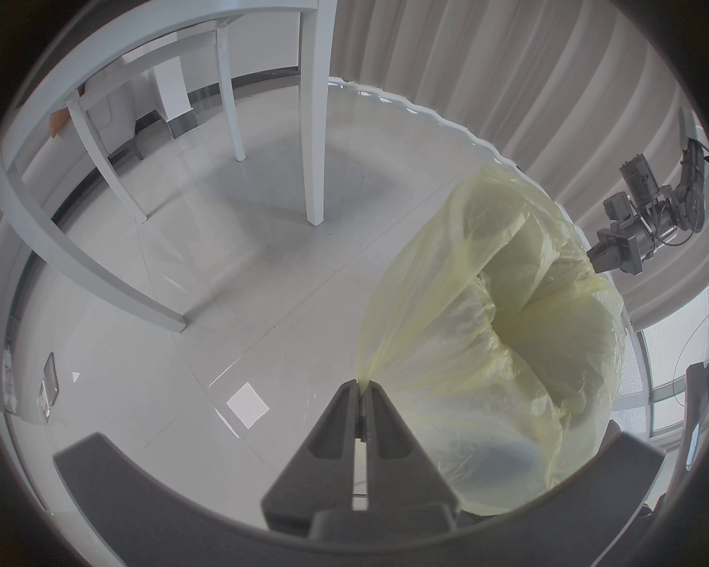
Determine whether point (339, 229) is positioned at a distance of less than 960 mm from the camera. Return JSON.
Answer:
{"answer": true}
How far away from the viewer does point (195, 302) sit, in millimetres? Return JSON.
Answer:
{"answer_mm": 284}
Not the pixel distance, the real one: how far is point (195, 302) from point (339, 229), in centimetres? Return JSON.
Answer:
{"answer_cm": 31.8}
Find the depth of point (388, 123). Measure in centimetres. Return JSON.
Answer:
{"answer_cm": 71.9}
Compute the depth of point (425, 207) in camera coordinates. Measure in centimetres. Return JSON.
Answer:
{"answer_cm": 47.0}
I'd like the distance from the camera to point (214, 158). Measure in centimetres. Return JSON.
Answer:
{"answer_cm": 46.2}
